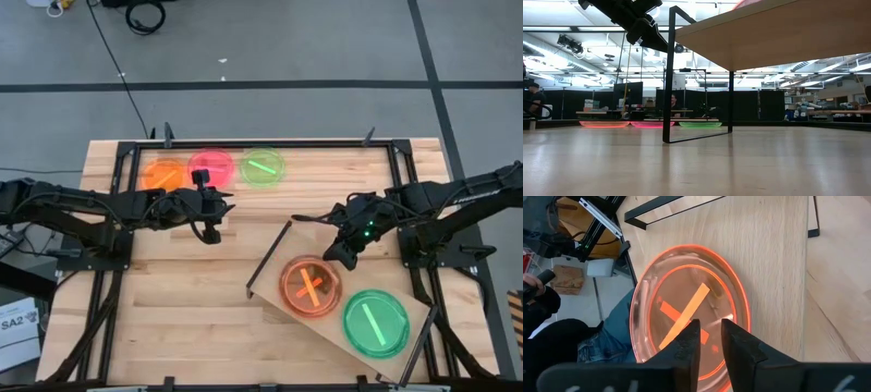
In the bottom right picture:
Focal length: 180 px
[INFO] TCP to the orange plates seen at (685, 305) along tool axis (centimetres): 8
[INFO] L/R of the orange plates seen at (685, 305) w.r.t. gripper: left
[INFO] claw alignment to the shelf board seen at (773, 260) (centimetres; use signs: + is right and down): 5, -3
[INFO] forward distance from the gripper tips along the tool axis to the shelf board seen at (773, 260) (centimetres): 5
